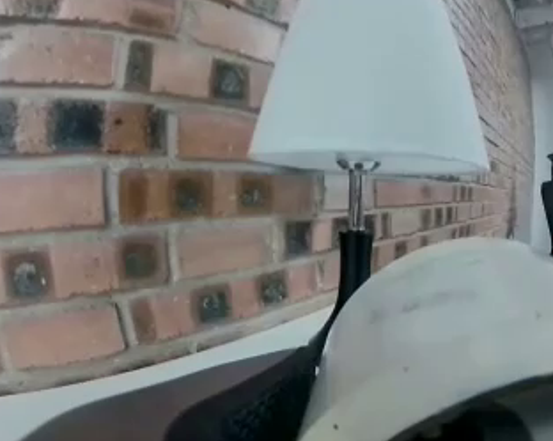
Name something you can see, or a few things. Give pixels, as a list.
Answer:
- roll (481, 333)

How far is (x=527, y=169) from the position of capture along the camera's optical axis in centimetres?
145.6

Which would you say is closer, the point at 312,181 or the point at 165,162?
the point at 165,162

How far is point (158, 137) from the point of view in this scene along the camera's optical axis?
9.50 inches

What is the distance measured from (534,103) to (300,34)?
2912 millimetres

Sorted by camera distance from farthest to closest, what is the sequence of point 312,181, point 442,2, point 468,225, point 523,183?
1. point 523,183
2. point 468,225
3. point 312,181
4. point 442,2

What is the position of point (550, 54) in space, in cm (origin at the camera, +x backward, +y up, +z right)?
(-138.1, 157.9, 239.5)

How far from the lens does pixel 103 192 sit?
0.222 metres

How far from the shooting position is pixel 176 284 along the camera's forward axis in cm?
26.3

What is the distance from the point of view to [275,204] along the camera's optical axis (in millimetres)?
316

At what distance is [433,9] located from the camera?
14.5 cm

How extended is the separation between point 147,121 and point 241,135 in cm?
9.5

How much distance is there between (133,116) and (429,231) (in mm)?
583

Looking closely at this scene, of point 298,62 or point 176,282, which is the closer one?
point 298,62

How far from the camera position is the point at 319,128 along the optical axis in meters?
0.147

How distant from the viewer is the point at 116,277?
0.233 meters

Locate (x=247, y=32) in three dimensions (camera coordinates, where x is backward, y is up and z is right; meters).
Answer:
(-0.270, 0.210, -0.041)

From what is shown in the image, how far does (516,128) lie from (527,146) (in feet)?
1.751
